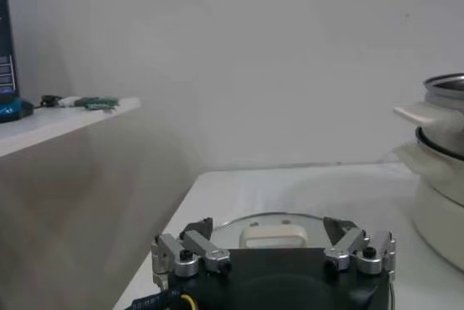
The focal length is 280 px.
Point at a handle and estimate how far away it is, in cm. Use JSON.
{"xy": [270, 236], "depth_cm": 34.0}
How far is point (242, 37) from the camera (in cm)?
61.8
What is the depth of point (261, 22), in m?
0.603
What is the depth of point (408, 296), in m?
0.316
